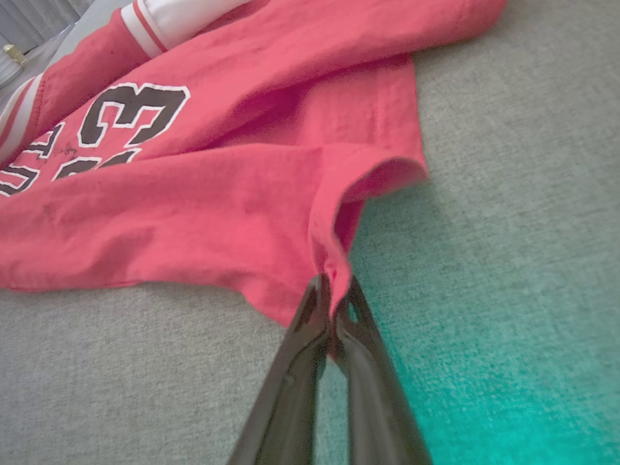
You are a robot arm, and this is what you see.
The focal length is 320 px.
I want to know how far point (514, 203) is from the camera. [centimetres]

It's roughly 10 centimetres from the lens.

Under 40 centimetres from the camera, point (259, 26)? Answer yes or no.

yes

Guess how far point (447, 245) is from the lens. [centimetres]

Roughly 10 centimetres.

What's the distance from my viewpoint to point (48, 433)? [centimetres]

About 12 centimetres.

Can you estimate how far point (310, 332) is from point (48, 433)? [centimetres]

~12 centimetres

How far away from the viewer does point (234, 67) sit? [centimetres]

Looks like 17 centimetres.

